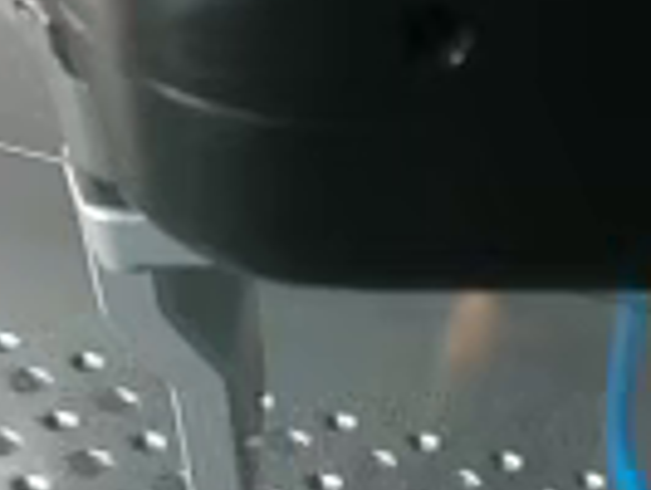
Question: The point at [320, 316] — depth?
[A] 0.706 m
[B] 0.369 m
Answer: [B]

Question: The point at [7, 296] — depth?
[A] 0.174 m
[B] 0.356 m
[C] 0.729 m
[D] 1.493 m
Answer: [B]

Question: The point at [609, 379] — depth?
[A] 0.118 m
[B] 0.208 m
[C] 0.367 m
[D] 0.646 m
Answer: [C]

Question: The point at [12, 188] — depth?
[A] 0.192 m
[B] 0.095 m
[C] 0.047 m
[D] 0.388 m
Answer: [D]

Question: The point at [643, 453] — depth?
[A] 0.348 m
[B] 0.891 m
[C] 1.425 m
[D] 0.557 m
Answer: [A]

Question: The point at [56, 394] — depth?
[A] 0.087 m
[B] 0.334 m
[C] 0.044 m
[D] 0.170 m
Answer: [B]

